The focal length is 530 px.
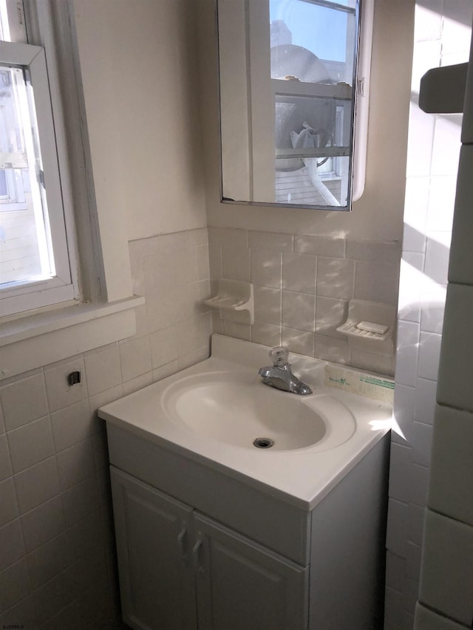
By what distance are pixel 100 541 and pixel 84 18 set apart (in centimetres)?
143

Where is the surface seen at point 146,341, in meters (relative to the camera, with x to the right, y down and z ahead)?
(-0.27, 0.08, 1.59)

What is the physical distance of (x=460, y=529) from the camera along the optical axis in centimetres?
58

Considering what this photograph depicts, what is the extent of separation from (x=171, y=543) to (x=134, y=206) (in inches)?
36.8

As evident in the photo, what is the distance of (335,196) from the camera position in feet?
4.44

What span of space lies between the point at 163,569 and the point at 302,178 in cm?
115

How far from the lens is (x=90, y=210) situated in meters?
1.38

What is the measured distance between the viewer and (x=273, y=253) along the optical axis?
1.58 m

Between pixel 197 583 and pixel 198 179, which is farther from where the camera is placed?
pixel 198 179

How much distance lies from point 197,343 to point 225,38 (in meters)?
0.92

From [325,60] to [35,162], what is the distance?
29.6 inches

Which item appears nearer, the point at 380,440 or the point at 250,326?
the point at 380,440

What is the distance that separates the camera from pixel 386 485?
144 cm

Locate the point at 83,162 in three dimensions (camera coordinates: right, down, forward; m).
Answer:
(-0.39, -0.39, 1.35)

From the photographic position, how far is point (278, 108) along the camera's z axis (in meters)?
1.42

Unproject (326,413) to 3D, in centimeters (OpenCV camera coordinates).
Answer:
(24, 26, 141)

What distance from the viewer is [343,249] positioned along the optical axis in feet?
4.71

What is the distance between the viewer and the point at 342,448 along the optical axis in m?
1.24

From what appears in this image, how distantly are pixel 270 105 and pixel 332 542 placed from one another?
113 centimetres

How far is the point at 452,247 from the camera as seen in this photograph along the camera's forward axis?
1.73ft

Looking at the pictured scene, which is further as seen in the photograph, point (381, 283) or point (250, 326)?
point (250, 326)
